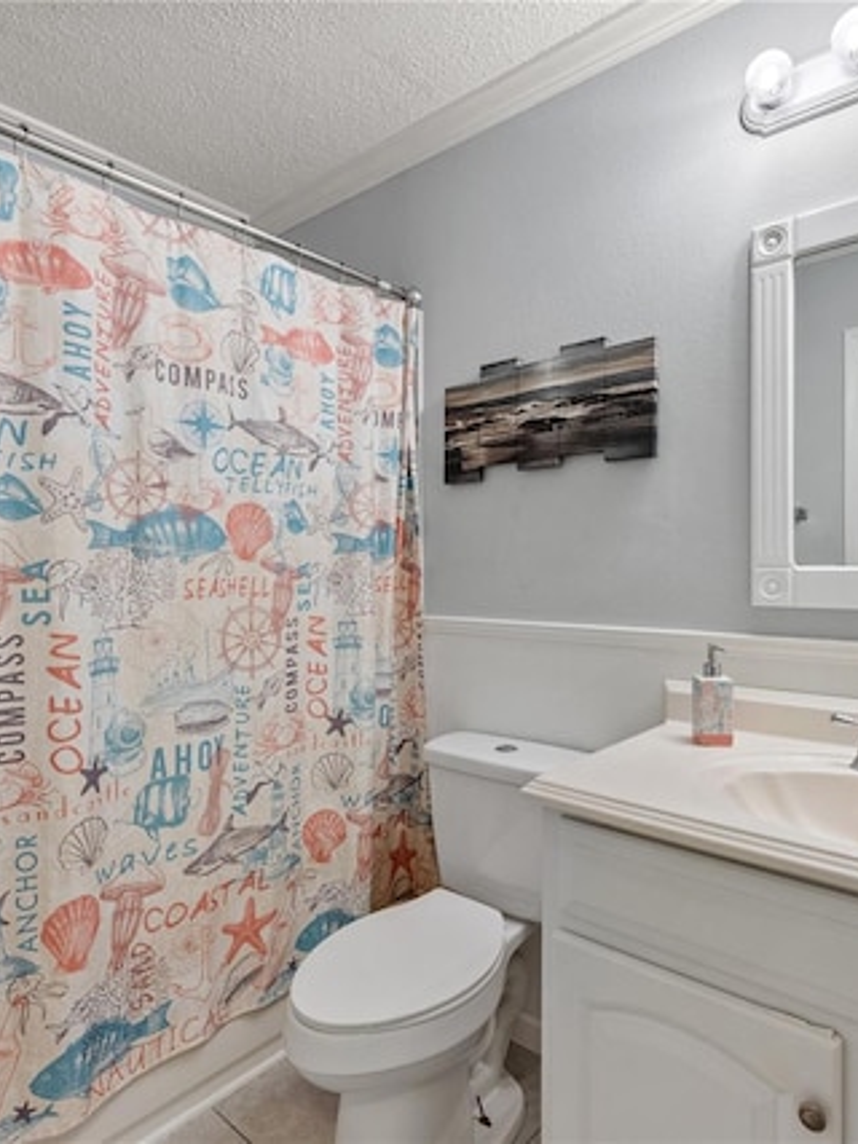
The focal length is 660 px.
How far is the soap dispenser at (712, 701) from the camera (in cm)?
119.4
